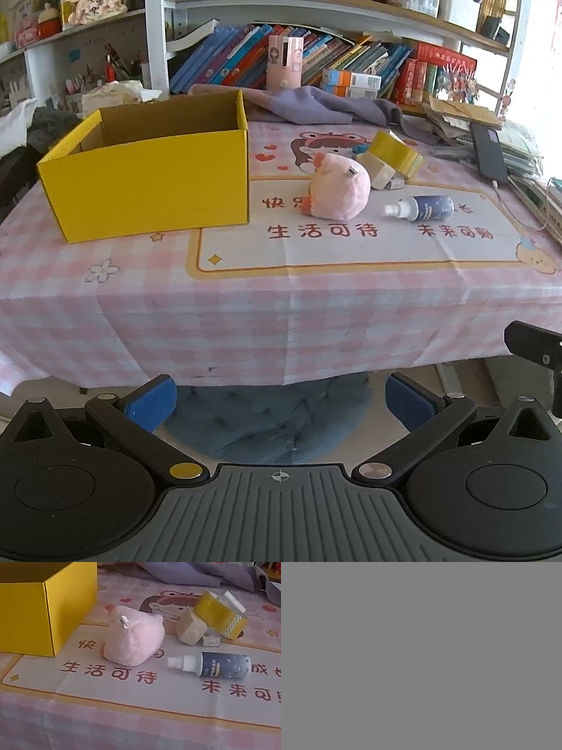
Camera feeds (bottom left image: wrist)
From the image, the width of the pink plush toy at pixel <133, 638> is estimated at 0.08 meters.
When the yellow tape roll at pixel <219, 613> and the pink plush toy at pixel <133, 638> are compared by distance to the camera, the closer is the pink plush toy.
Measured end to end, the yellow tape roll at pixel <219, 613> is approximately 0.09 meters.
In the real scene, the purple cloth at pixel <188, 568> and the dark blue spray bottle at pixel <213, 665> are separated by 0.40 meters, point to point.
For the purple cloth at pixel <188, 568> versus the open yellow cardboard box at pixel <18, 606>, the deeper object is the purple cloth.
